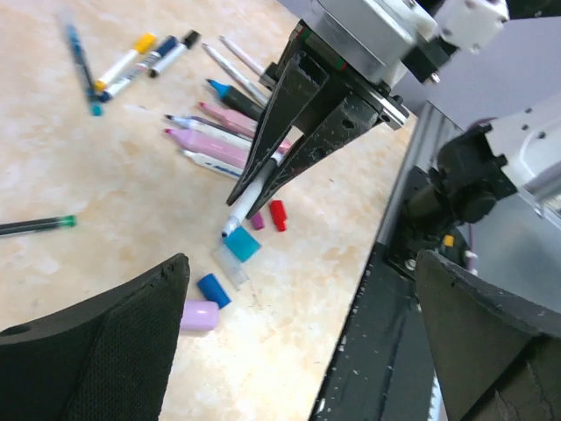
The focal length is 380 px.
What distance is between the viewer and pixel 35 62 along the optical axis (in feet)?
1.187

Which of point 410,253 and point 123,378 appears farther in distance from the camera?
point 410,253

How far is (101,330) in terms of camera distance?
0.276 ft

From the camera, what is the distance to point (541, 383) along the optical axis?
6.7 cm

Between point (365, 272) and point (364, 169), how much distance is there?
155 mm

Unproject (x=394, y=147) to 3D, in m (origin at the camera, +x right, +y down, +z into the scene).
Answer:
(0.180, -0.098, 0.583)

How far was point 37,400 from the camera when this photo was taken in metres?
0.065

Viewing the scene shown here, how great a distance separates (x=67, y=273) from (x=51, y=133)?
12.7 cm

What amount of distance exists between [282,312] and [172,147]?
0.197m

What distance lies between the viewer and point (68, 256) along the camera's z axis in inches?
11.80

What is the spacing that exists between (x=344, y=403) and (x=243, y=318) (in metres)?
0.123

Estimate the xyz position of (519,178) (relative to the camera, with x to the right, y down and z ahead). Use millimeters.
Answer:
(243, -32, 367)

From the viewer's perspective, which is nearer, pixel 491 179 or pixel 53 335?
pixel 53 335

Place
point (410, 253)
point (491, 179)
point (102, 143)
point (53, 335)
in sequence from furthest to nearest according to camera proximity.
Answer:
point (410, 253)
point (491, 179)
point (102, 143)
point (53, 335)

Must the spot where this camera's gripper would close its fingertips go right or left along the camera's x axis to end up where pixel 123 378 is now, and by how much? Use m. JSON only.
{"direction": "left", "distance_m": 0.048}

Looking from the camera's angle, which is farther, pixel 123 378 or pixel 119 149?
pixel 119 149

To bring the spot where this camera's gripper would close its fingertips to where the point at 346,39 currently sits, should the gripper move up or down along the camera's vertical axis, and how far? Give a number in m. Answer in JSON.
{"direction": "up", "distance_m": 0.102}

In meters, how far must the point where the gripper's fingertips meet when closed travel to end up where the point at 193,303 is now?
0.188

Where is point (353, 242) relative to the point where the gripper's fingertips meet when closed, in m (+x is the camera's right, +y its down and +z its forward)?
(0.078, 0.019, 0.298)

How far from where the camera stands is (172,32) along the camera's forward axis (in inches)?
18.31

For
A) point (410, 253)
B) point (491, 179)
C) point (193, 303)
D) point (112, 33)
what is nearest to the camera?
point (193, 303)

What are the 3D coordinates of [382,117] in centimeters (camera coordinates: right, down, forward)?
(5.6, -5.1, 20.5)

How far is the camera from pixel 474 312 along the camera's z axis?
94mm

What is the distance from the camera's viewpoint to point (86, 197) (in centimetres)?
32.6

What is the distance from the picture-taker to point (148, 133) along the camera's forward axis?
38.3 cm

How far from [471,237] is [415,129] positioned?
0.672 feet

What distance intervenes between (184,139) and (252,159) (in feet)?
0.546
